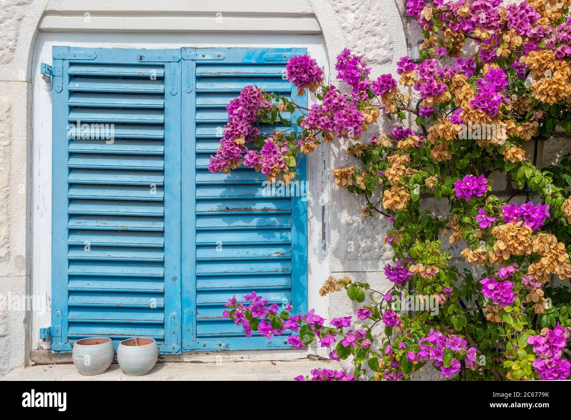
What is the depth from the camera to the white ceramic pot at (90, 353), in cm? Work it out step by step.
Edges: (71, 355), (114, 355)
True size across the line of sight ≈ 24.6 cm
Apparent size = 114 − 71 = 43 px
Focal length ≈ 450 px
Distance = focal length × true size / apparent size = 450 × 24.6 / 43 = 257.4 cm
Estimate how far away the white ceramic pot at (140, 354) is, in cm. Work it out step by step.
Edges: (116, 355), (158, 355)
True size across the line of sight ≈ 24.3 cm
Apparent size = 158 − 116 = 42 px
Distance = focal length × true size / apparent size = 450 × 24.3 / 42 = 260.4 cm
